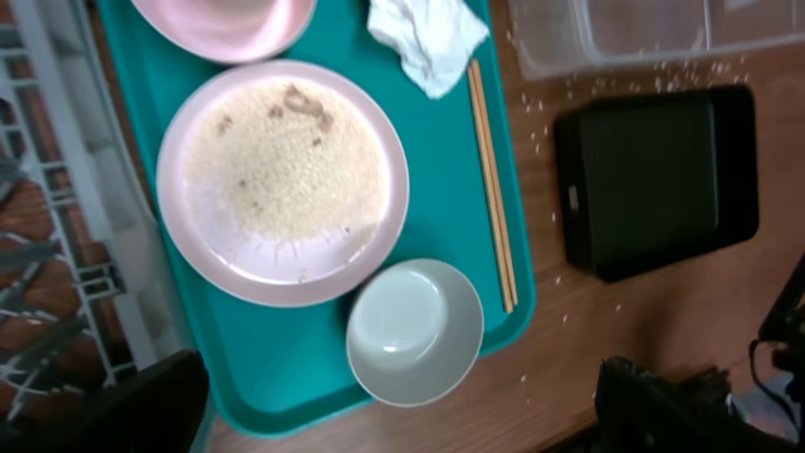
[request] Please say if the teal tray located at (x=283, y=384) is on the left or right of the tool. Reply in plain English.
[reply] Left, no doubt.
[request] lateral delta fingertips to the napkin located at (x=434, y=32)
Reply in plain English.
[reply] Around 2.6 cm right.
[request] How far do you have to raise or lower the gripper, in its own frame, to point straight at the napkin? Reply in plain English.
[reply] Roughly 6.9 cm up.
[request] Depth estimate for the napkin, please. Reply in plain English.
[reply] I'd estimate 33.8 cm.
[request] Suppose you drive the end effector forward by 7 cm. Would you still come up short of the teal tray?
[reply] Yes
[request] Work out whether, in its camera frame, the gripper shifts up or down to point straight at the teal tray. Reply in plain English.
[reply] Move down in the image.
